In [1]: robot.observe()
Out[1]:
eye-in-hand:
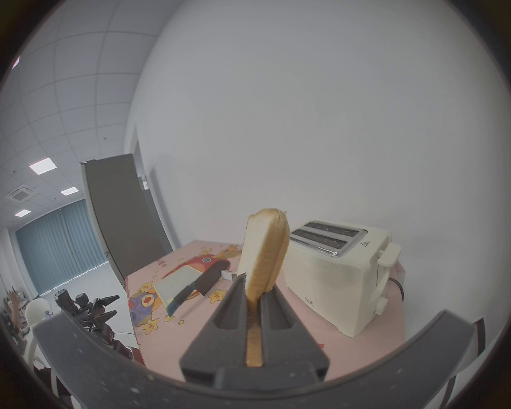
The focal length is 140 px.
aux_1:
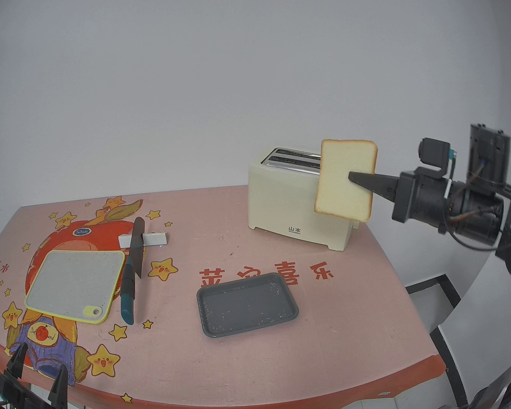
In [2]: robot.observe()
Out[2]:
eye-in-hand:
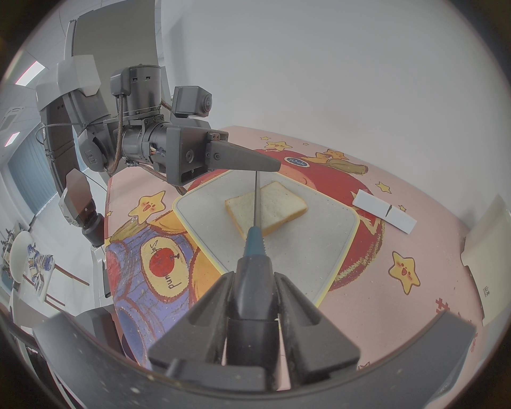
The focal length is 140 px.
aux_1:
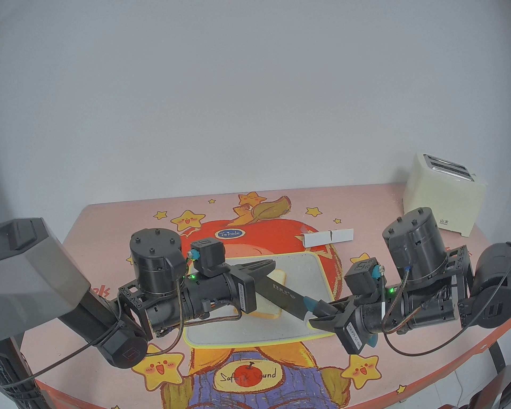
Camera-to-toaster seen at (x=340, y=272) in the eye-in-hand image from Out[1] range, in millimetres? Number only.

153

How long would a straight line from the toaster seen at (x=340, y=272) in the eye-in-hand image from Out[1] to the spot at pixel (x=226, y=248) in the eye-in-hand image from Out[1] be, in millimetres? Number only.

629

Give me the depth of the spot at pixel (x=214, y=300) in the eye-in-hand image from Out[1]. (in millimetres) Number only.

354

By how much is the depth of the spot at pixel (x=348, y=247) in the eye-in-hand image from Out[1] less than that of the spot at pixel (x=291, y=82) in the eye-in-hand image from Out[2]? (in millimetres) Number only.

162

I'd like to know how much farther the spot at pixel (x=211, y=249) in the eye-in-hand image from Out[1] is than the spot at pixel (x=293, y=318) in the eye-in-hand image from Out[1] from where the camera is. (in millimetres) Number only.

705

